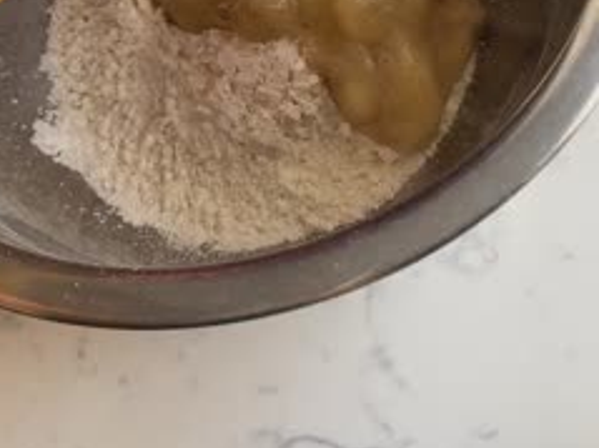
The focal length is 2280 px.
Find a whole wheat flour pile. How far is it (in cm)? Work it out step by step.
Pixel: (201, 126)
Opposite edges: (51, 46), (367, 211)
Size in pixels = sqrt((367 - 51)^2 + (211 - 46)^2) = 356 px
Real size: about 10.4 cm
Depth = focal length * real size / size in pixels = 2280 * 10.4 / 356 = 66.6 cm
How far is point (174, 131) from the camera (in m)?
0.663
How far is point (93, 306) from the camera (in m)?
0.565
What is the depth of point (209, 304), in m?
0.559
